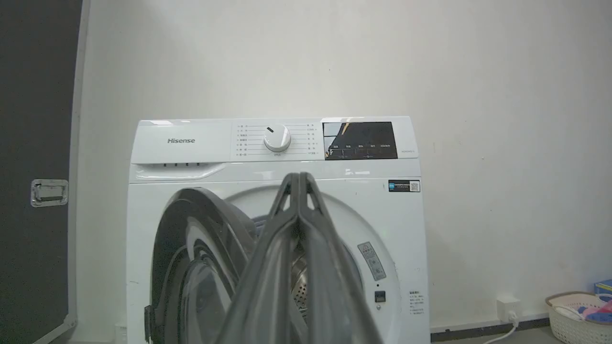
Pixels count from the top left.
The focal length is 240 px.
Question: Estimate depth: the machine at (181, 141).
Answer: Looks like 47.7 centimetres.

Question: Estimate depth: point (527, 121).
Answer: Looks like 104.8 centimetres.

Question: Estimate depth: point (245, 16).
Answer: Looks like 102.8 centimetres.

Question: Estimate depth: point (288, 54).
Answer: Looks like 102.6 centimetres.

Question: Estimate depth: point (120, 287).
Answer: Looks like 94.0 centimetres.

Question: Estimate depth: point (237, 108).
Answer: Looks like 100.3 centimetres.

